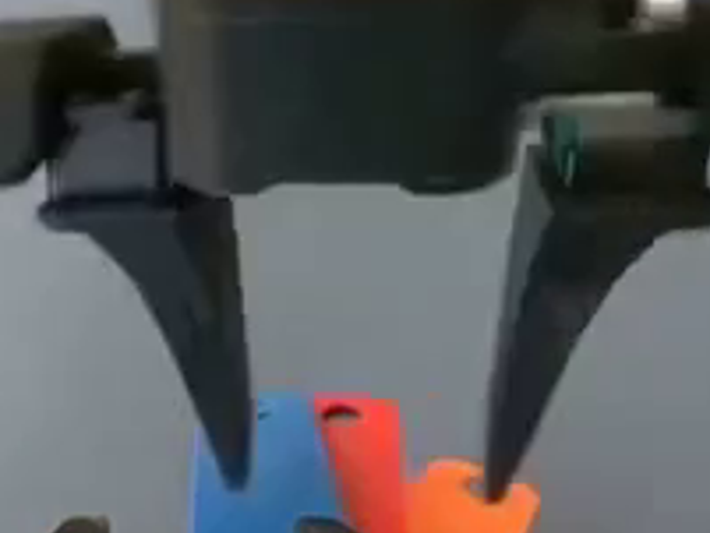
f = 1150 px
camera to pixel (460, 167) distance pls
1. 2.3 inches
2. 3.9 inches
3. 1.4 inches
4. 6.5 inches

4.

Is pixel (61, 75) at a shallower depth than pixel (22, 467)?
1. Yes
2. No

1.

Pixel (570, 252) is how far from the camera?
1. 18.0 inches
2. 4.2 inches
3. 8.7 inches
4. 37.2 inches

3.

Quick one: depth of pixel (312, 471)?
1. 3.5 inches
2. 10.8 inches
3. 5.1 inches
4. 7.4 inches

2.

depth check: pixel (362, 68) vs pixel (651, 432), which is farther
1. pixel (362, 68)
2. pixel (651, 432)

2.

Find the distance between pixel (460, 167) and pixel (312, 471).
1. 5.1 inches
2. 7.4 inches

1.

Can you measure pixel (61, 75) to pixel (22, 467)?
1. 4.3 inches
2. 7.6 inches
3. 2.4 inches

2.

